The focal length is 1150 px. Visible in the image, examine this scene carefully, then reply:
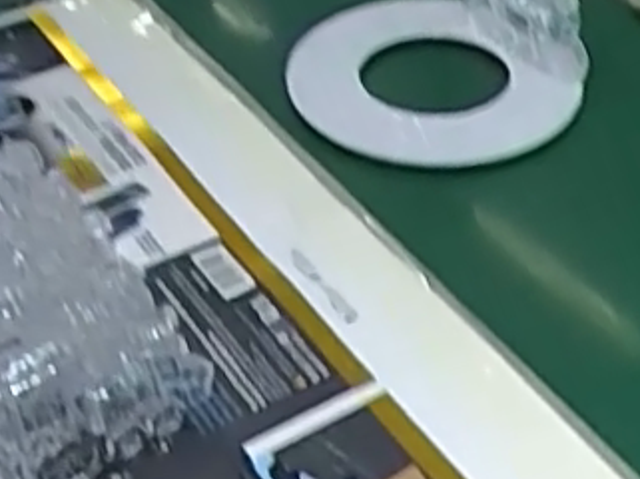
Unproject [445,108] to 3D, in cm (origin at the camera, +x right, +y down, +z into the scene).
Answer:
(8.3, -8.6, 75.9)

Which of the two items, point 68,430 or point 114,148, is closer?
point 68,430

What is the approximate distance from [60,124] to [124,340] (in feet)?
0.890

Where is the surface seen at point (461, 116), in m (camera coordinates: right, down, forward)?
(0.093, -0.081, 0.756)

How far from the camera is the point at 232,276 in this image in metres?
0.636

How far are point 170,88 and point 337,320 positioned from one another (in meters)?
0.258

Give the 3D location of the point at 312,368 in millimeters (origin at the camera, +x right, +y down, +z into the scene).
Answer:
(-4, 65, 584)

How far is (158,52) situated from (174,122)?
0.064 metres

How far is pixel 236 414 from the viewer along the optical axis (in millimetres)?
570

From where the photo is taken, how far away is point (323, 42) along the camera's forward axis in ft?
2.669

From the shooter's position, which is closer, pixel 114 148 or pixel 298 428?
pixel 298 428

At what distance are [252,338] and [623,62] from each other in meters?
0.337

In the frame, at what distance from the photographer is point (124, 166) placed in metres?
0.722

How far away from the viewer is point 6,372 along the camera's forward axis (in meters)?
0.469

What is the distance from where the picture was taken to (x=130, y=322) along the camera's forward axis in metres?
0.523

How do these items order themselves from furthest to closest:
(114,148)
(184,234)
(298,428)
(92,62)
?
(92,62) > (114,148) > (184,234) > (298,428)

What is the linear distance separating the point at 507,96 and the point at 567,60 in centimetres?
4.7

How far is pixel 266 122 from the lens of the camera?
28.83 inches

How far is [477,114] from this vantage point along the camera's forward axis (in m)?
0.760

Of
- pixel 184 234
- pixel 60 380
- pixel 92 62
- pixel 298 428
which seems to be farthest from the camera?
pixel 92 62

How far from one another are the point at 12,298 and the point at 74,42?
0.374 m

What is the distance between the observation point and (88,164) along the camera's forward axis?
0.721 m
